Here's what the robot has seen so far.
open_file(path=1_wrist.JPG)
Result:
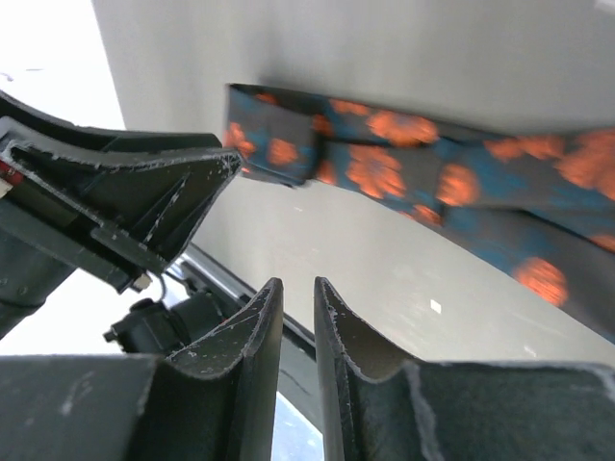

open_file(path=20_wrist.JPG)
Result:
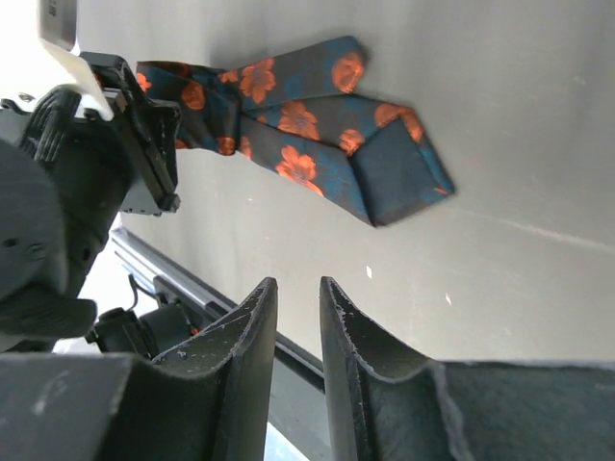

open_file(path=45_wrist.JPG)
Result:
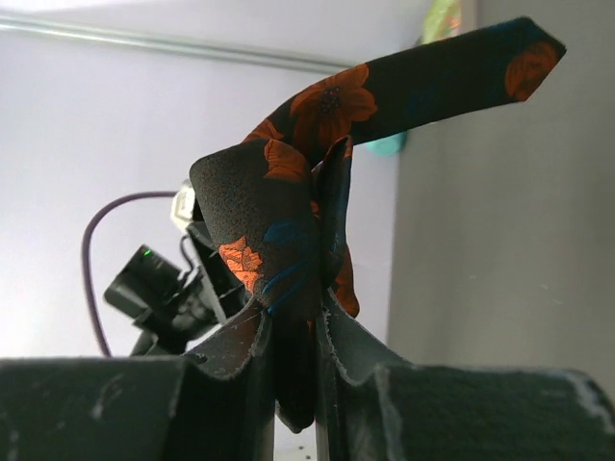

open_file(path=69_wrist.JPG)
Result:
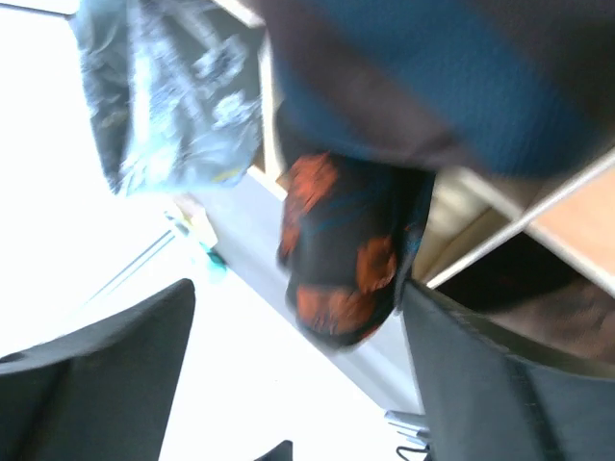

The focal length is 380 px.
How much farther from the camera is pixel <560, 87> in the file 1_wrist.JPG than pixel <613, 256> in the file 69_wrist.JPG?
57 mm

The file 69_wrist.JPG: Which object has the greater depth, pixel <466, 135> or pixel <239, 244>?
pixel <239, 244>

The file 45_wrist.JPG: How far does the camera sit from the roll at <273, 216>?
113 mm

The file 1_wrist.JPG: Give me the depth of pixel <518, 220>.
185 mm

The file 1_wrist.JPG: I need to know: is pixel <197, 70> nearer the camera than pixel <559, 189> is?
no

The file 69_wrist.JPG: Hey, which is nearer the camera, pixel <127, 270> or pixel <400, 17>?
pixel <400, 17>

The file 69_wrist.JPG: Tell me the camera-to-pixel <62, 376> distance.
66 mm

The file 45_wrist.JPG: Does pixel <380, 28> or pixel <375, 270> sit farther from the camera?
pixel <375, 270>

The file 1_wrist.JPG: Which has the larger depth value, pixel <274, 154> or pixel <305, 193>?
pixel <305, 193>

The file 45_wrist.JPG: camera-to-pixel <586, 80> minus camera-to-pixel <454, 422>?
317 mm

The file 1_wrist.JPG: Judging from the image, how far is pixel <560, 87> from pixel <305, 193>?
197 mm

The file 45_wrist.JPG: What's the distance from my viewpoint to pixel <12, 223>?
800 mm

